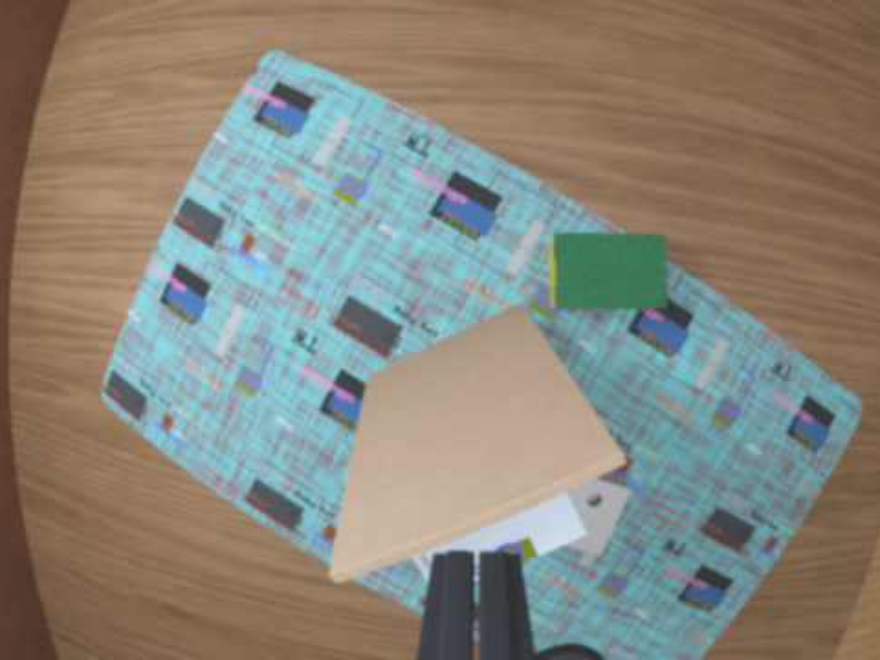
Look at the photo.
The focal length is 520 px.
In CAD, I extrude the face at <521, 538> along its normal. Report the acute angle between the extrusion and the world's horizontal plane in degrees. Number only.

90

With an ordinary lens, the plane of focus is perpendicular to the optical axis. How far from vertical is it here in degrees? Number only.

84

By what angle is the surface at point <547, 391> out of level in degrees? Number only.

73

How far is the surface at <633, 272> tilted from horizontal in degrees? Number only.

0

